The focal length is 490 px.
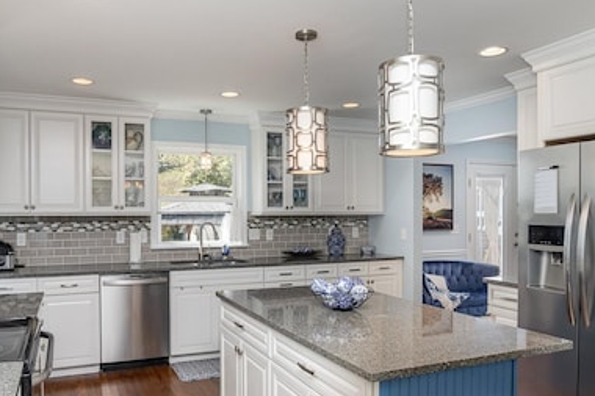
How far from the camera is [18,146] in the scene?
3924mm

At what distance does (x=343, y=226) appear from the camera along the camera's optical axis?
5743 millimetres

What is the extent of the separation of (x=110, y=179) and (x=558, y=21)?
11.7 feet

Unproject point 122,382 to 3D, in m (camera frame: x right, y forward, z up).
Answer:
(-1.40, 3.75, -1.47)

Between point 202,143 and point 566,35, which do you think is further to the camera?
point 202,143

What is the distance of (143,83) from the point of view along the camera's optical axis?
373 cm

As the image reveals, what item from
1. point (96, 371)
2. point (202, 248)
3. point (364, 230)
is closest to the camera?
point (96, 371)

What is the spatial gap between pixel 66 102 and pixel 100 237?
1291mm

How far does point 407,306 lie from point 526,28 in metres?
1.64

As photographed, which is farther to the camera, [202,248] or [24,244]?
[202,248]

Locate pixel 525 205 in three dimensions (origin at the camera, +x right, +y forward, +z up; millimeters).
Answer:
(1384, 3162, -50)

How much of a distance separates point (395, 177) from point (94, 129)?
10.4ft

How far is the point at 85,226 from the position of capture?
4450mm

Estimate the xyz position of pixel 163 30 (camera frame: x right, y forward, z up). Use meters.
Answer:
(-0.74, 2.63, 0.92)

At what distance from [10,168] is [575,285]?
4115 millimetres

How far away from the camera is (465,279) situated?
616 centimetres

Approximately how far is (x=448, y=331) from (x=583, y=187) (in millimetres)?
1337

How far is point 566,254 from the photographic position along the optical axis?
2.82 m

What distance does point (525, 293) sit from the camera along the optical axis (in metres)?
3.13

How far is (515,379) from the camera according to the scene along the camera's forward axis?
191cm

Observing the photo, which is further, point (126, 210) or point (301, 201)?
point (301, 201)

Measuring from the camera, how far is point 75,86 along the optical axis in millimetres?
3760

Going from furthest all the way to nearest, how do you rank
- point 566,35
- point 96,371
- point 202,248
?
point 202,248 > point 96,371 > point 566,35
